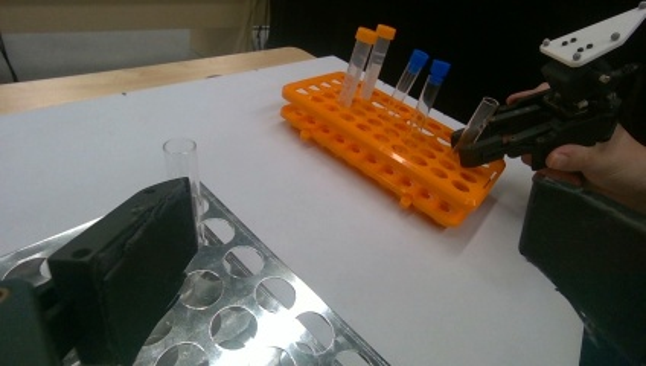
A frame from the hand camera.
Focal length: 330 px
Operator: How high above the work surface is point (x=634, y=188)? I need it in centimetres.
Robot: 8.5 cm
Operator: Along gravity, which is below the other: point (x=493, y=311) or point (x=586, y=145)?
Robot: point (x=493, y=311)
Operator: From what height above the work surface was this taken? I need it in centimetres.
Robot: 20.9 cm
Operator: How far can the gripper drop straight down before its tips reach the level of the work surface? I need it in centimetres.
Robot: 14.1 cm
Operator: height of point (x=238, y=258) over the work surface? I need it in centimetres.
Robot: 7.2 cm
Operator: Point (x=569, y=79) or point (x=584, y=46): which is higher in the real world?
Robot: point (x=584, y=46)
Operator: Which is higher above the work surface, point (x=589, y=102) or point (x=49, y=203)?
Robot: point (x=589, y=102)
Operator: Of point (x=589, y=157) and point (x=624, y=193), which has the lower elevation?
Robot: point (x=624, y=193)
